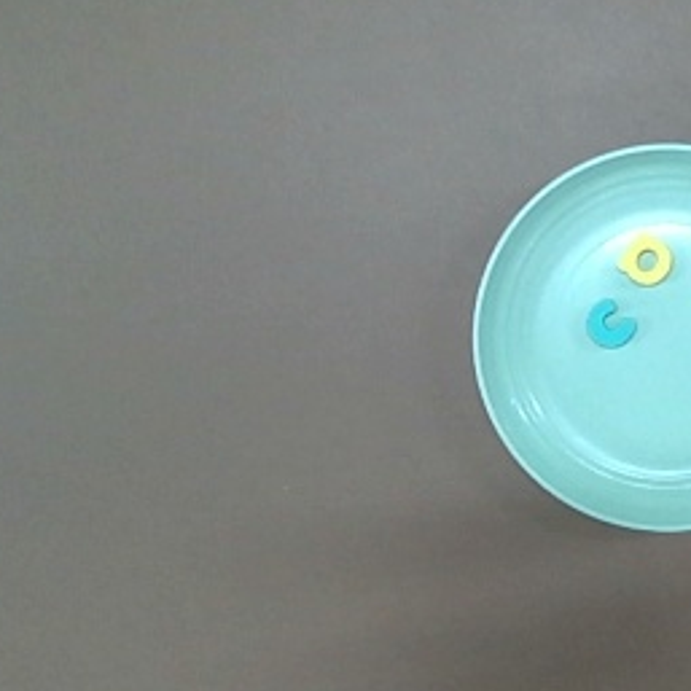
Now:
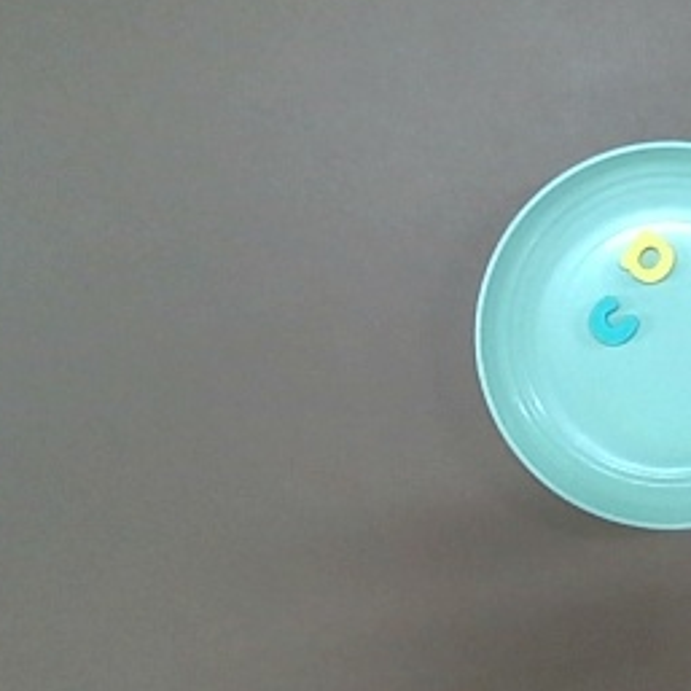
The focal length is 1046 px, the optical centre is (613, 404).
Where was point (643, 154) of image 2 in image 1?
[640, 156]
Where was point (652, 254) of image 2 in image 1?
[649, 256]
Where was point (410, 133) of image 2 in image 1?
[407, 136]
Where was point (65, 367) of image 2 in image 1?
[64, 371]
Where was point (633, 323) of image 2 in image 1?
[630, 326]
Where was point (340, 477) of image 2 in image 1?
[338, 480]
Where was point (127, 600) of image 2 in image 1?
[127, 605]
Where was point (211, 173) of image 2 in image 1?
[208, 177]
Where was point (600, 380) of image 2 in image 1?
[599, 382]
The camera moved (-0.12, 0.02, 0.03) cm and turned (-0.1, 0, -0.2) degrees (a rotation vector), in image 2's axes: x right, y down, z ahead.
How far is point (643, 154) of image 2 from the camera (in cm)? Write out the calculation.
Match in image 1: (640, 156)
Lens distortion: small
Corrected for the turn = (640, 156) rotated by (0.1, 0, 0.2) degrees = (641, 154)
Disparity in x = 641 - 643 = -2 px, too small to triangulate
Depth by eye ~ 51.7 cm
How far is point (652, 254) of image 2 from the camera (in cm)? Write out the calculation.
Match in image 1: (649, 256)
Lens distortion: small
Corrected for the turn = (649, 256) rotated by (0.1, 0, 0.2) degrees = (650, 254)
Disparity in x = 650 - 652 = -2 px, too small to triangulate
Depth by eye ~ 53.9 cm
